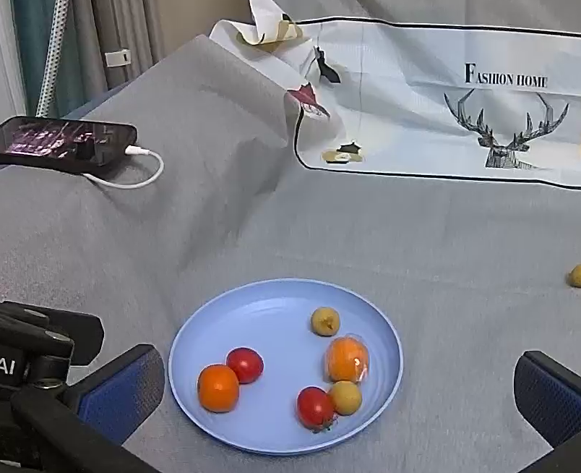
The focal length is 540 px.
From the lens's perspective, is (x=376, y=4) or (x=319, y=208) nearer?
(x=319, y=208)

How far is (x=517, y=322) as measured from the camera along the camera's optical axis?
49.5 cm

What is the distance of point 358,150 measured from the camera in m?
0.811

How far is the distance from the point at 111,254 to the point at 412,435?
29.6cm

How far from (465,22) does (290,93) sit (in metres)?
0.291

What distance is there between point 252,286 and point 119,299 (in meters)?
0.133

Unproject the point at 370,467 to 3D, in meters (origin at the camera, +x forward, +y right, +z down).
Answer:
(0.384, 0.058, 0.176)

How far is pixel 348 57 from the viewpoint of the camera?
31.36 inches

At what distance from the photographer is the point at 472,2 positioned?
27.86 inches

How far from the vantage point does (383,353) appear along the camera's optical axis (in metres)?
0.458

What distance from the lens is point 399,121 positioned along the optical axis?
81.9 cm

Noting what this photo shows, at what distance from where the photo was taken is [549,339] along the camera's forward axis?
0.470 meters

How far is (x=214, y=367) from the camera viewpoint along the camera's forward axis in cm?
43.1

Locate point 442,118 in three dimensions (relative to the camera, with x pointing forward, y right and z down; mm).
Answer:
(796, 231, -182)

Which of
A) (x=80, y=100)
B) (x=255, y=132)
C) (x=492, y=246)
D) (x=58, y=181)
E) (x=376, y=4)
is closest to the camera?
(x=58, y=181)

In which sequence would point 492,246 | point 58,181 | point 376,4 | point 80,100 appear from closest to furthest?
point 58,181 → point 492,246 → point 376,4 → point 80,100

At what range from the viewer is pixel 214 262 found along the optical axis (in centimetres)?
57.4

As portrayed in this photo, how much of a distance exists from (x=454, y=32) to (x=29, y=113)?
2.912ft

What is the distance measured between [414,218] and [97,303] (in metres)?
0.393

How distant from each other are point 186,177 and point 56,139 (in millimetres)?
142

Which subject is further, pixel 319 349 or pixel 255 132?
pixel 255 132

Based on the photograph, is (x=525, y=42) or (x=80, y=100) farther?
(x=80, y=100)

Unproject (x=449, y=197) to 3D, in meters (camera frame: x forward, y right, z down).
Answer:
(0.684, 0.206, -0.051)
